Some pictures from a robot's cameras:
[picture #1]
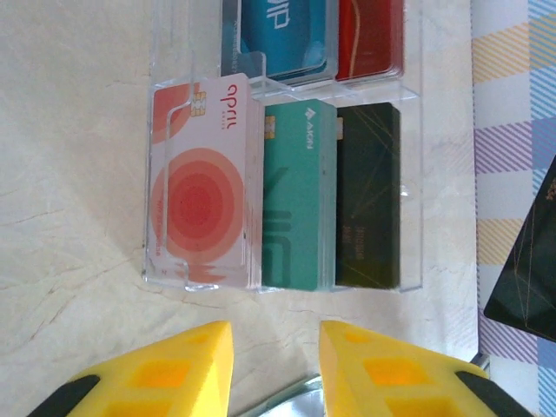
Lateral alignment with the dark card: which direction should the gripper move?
right
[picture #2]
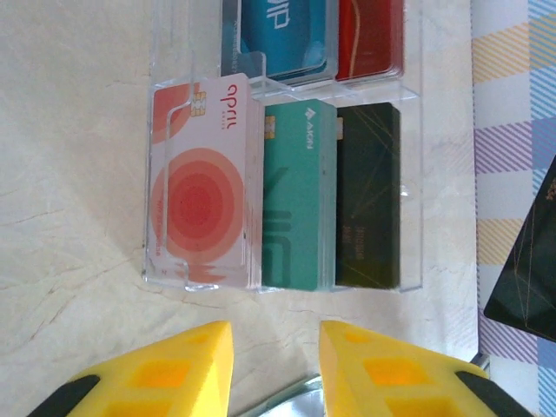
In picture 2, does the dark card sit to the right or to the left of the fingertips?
right
